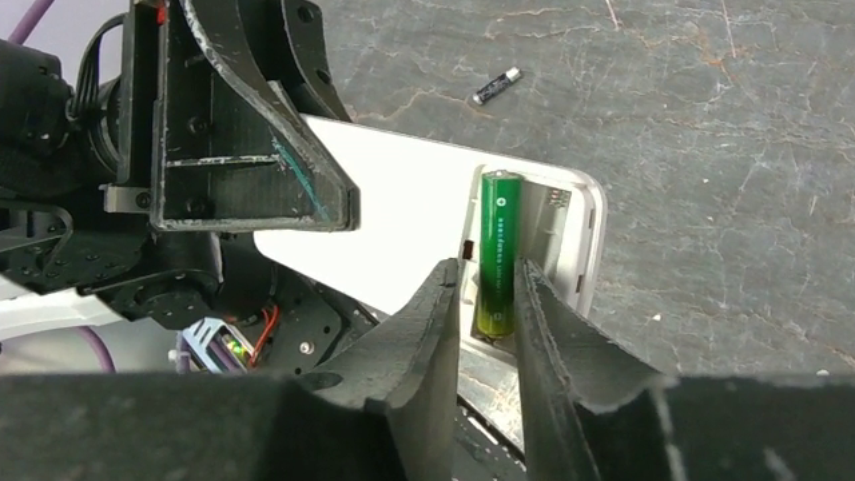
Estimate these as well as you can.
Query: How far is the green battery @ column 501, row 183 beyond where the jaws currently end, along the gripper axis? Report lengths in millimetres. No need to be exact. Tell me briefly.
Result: Around 14 millimeters to go.
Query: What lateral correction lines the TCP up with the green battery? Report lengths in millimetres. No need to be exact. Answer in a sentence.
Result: I'd say 4 millimeters to the right.
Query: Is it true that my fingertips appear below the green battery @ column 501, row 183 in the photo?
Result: Yes.
